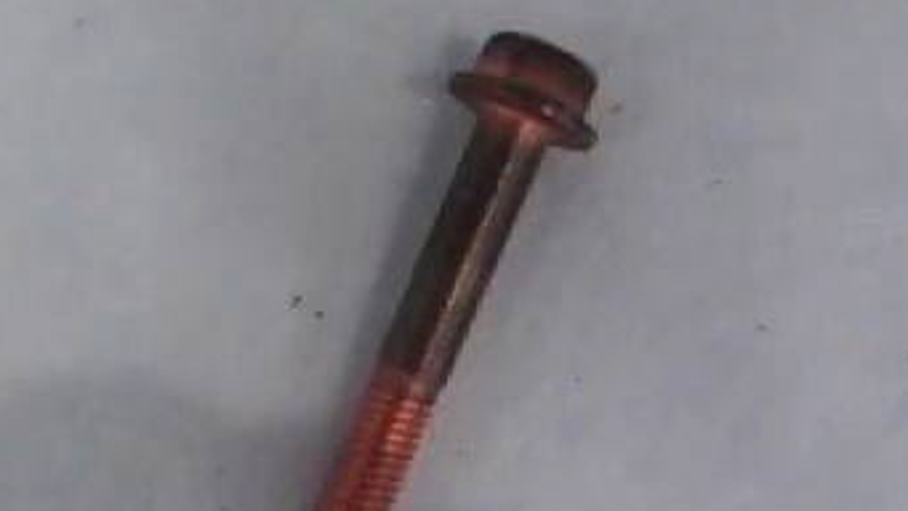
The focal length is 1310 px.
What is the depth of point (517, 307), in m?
0.175
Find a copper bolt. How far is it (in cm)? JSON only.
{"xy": [459, 304], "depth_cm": 16.9}
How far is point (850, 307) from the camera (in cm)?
18.2
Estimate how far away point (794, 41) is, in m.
0.181
